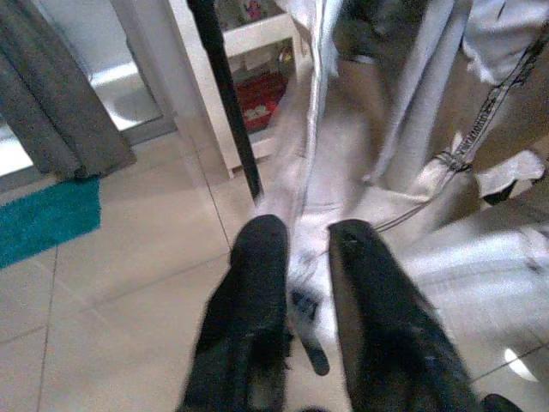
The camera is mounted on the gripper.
What distance separates the spot at <61, 249> from the black post at <227, 95>?
Approx. 92 centimetres.
How far is the black post at <227, 95> from me, looking through this camera?
Approx. 45 centimetres.
How far into the scene is the spot at <117, 388>, counting from the camera?
Approx. 80 centimetres.
Is the spot at <482, 363> set back farther from the camera than the spot at <61, 249>?
No.
How far is the spot at <44, 77> to the spot at <34, 85>?
Approx. 4 centimetres.
